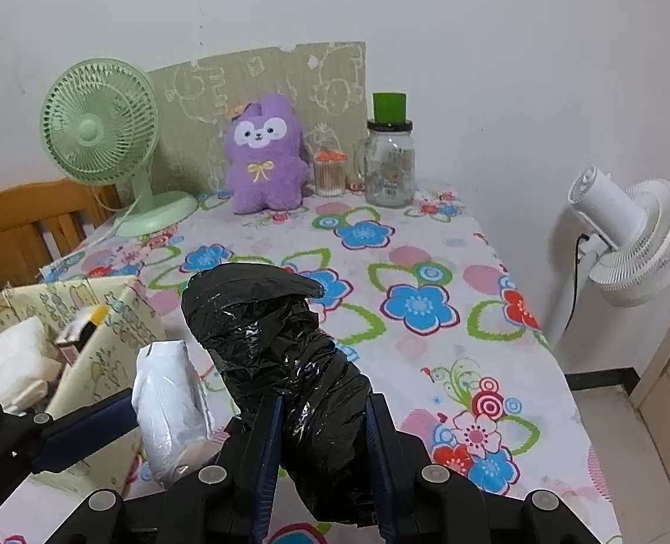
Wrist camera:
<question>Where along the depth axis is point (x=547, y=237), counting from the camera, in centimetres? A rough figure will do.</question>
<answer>76 cm.</answer>
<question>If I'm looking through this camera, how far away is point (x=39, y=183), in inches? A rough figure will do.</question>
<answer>Roughly 26 in.</answer>
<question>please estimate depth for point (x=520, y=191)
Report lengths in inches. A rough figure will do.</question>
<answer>Roughly 28 in from the viewpoint.</answer>
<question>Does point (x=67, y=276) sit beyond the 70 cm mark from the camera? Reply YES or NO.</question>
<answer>NO</answer>
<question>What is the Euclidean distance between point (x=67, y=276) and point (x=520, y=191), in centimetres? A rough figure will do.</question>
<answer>Around 88 cm.</answer>
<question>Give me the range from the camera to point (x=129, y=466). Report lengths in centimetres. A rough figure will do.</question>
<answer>Roughly 21 cm from the viewpoint.</answer>
